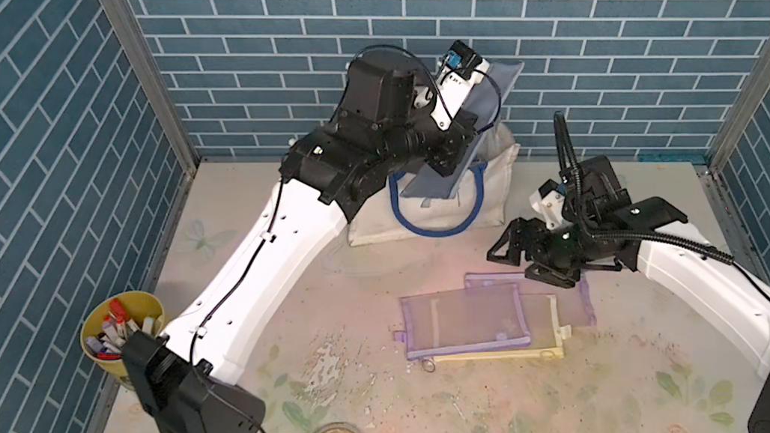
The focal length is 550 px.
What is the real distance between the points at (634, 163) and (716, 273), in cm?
77.8
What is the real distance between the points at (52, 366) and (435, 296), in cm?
60.8
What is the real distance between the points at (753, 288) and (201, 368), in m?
0.497
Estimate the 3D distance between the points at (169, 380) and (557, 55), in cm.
86.5
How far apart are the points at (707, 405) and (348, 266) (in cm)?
66.1
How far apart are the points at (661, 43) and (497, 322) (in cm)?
60.9
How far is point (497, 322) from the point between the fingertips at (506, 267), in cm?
16.3
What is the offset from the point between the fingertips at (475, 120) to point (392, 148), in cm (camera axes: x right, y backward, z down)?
-9.8, 14.4, 5.2
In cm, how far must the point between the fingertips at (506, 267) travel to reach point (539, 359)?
19.8
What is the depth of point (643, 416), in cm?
88.0
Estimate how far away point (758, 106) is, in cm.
112.4
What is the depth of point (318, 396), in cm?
89.4
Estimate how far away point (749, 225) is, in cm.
117.0
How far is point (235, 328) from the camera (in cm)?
45.5
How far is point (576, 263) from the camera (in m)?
0.738
